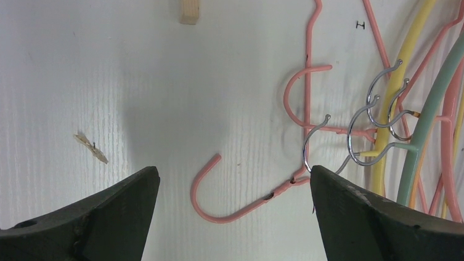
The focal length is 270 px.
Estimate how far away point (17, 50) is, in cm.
17.9
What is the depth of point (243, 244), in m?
0.245
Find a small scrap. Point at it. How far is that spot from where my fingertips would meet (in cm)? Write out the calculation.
Where the fingertips would meet: at (233, 171), depth ≈ 14.9 cm
Small scrap: at (81, 138), depth ≈ 19.7 cm
Forward = object depth − fingertip depth = 19.7 − 14.9 = 4.8 cm
Right of the fingertips ≈ -11.4 cm
Down from the fingertips ≈ -1.8 cm
Total distance = √(forward² + right² + down²) = √(4.8² + (-11.4)² + (-1.8)²) = 12.5 cm
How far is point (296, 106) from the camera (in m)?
0.237
